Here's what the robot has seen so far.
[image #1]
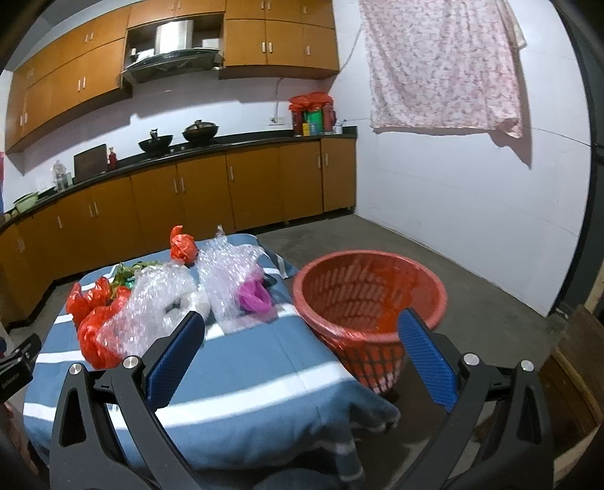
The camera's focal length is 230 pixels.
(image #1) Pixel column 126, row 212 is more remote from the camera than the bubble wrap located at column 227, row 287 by 106.7 centimetres.
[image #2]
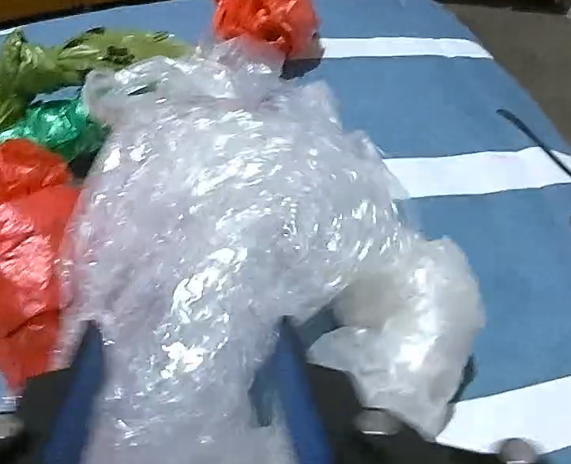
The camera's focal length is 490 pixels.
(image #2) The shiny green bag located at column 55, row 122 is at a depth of 21.1 centimetres.
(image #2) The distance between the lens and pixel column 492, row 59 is 32.9 centimetres.
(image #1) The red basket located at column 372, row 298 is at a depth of 54.3 centimetres.
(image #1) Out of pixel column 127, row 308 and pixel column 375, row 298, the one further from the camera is pixel column 375, row 298.
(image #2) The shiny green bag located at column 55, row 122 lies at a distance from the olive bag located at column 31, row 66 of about 3.1 centimetres.
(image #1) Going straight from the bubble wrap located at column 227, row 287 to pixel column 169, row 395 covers 26.6 centimetres.
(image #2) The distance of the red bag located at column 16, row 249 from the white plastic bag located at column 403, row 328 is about 12.5 centimetres.
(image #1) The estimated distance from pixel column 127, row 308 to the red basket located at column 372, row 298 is 51.1 centimetres.
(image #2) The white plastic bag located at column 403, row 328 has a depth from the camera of 14.7 centimetres.
